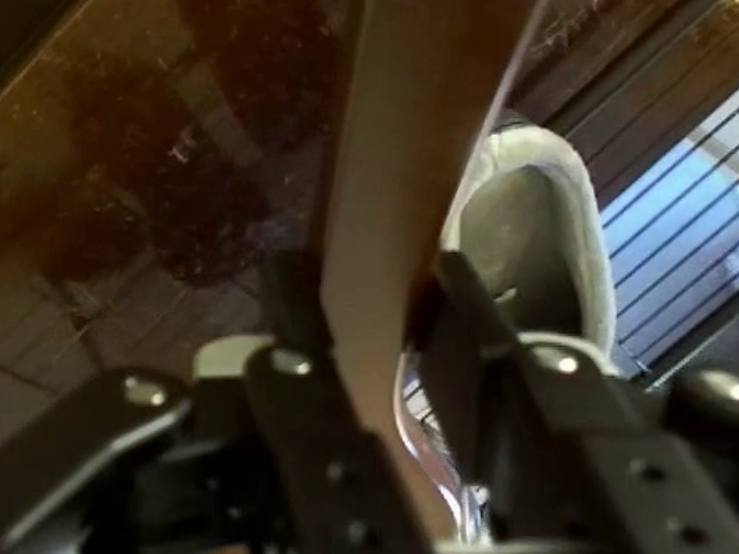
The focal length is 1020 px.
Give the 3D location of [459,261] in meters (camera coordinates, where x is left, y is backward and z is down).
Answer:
(-0.013, -0.165, -0.003)

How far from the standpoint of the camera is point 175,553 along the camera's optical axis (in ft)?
0.40

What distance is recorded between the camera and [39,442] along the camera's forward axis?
0.354 ft

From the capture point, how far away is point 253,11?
582 millimetres

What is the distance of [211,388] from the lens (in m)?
0.13

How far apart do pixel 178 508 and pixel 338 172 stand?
0.05 metres

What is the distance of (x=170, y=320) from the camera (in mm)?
718

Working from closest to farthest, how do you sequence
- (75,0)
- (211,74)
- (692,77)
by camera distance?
(75,0) < (211,74) < (692,77)

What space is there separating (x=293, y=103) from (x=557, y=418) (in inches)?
21.34

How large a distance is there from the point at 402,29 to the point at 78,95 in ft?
1.58

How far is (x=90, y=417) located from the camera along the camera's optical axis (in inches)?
4.46

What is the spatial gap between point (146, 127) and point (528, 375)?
0.50 meters

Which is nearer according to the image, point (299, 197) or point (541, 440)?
point (541, 440)

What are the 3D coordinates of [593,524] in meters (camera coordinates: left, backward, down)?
(-0.020, -0.102, 0.023)

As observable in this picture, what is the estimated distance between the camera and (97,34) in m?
0.54

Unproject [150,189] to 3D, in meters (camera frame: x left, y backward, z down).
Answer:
(0.138, -0.630, -0.055)

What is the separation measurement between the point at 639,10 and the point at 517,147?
34.5 centimetres

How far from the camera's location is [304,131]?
2.181ft

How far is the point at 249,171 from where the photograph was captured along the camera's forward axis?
0.66 metres

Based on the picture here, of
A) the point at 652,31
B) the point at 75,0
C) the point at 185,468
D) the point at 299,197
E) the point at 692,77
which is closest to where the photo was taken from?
the point at 185,468

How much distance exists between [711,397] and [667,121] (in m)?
0.77

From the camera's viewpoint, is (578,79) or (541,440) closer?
(541,440)

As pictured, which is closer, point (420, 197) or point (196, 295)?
point (420, 197)
